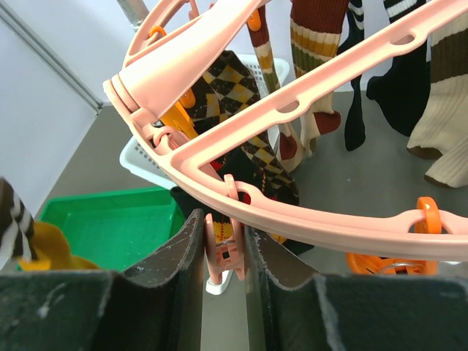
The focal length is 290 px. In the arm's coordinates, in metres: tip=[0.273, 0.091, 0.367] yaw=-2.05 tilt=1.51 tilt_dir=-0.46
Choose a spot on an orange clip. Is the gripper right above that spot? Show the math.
Orange clip: at (433, 221)
Where the gripper would land: (226, 216)
Offset right in the picture ≈ 0.081 m
Offset up in the picture ≈ -0.029 m
Picture right, in the arm's axes = (cos(yaw), sin(yaw)) = (cos(-2.05), sin(-2.05)) = (-0.461, -0.887)
Picture up, in the arm's axes = (-sin(yaw), cos(yaw)) = (0.887, -0.461)
Move = offset right × picture right + offset up × picture up = 0.081 × (-0.461, -0.887) + (-0.029) × (0.887, -0.461) = (-0.063, -0.058) m
Goal = tip + move = (0.273, 0.091) + (-0.063, -0.058) = (0.210, 0.033) m
Distance to move = √((-0.063)² + (-0.058)²) = 0.086 m
Lined up (within 0.02 m)? 0.086 ≥ 0.02, so no
